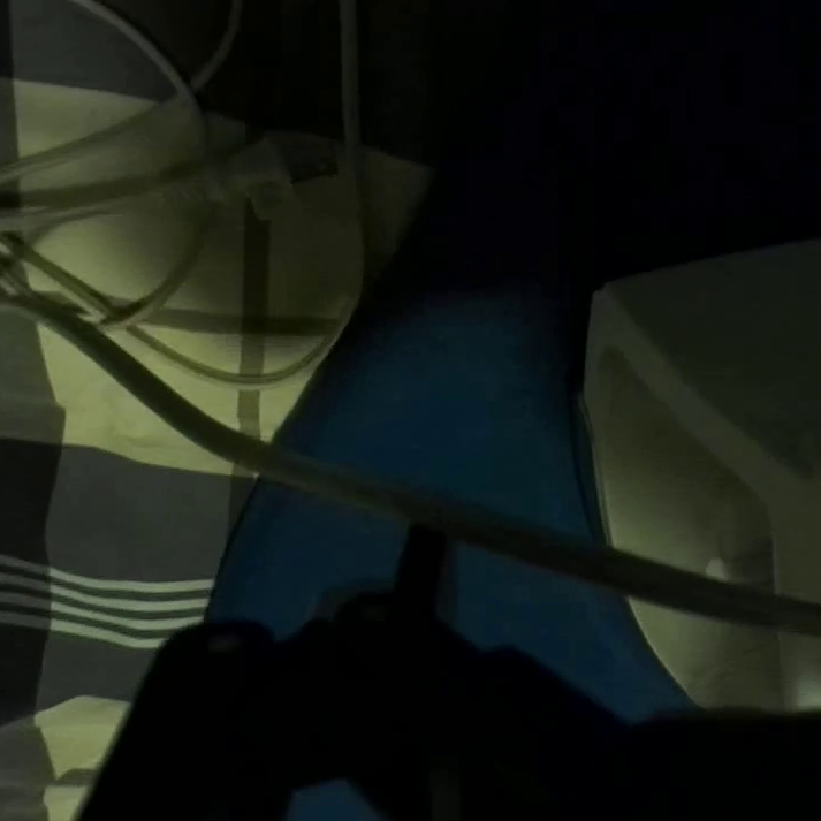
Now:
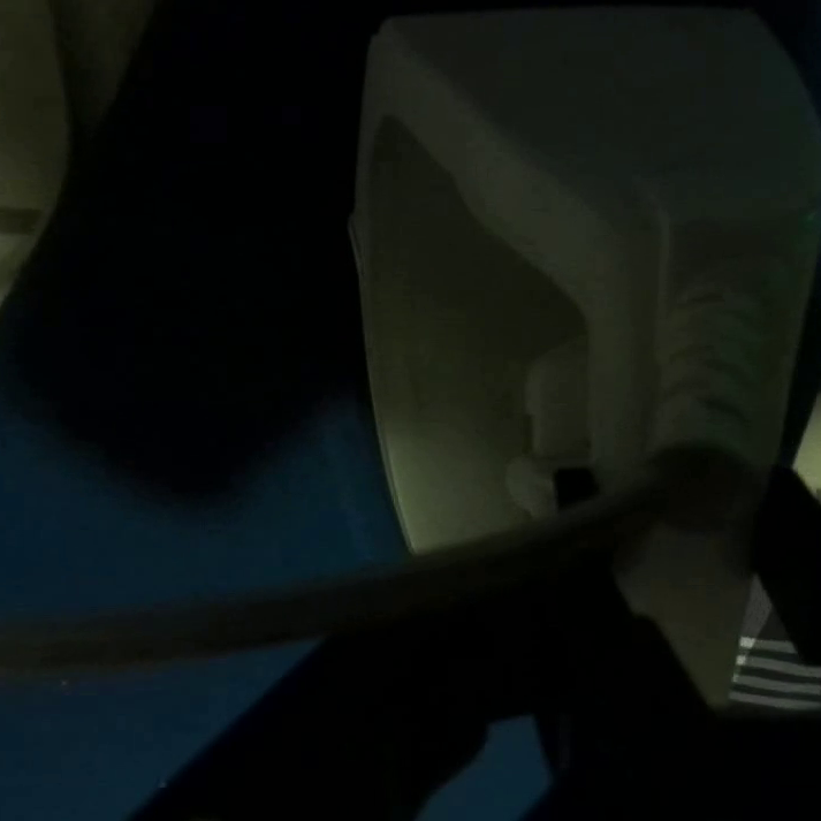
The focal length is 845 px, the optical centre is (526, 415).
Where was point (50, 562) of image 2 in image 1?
[333, 573]
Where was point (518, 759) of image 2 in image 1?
hidden
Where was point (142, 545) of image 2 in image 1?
[399, 560]
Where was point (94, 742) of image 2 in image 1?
hidden
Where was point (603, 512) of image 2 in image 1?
moved
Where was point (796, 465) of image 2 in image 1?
out of view
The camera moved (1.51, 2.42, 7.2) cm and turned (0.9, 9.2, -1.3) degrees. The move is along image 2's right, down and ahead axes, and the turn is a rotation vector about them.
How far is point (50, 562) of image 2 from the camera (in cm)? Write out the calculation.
In image 1: (333, 573)
Lens distortion: small
Without the rotation = (333, 573) rotated by (-0.9, -9.2, 1.3) degrees = (179, 589)
Shift in x = 179 - 50 = 129 px
Pixels from centre = 179 - 526 = -347 px
Depth = (focal length * move right - pixels from centre * move ahead) / shift = (845 * 1.51 - (-347) * 7.2) / 129 = (1275.95 - (-2498.4)) / 129 = 3774.35 / 129 = 29.3 cm
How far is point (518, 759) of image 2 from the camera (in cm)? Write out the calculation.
In image 1: hidden, so can't triangulate
Estimated depth: about 37.8 cm
